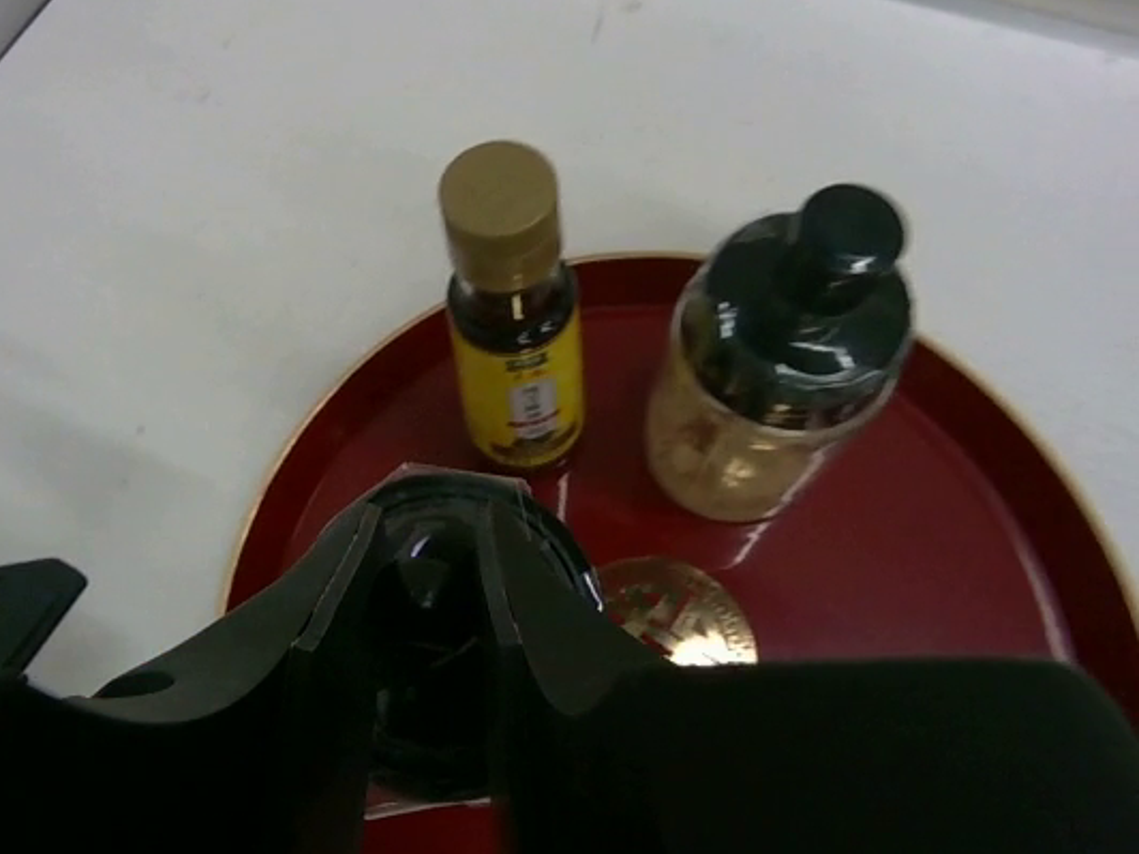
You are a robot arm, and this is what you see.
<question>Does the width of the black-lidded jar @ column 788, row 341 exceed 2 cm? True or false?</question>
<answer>True</answer>
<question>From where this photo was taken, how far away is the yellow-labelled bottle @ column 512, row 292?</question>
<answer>21.2 cm</answer>
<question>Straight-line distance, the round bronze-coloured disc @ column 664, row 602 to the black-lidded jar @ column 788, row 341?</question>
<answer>12.3 cm</answer>
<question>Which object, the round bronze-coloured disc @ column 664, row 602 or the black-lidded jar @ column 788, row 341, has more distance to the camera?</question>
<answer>The round bronze-coloured disc</answer>
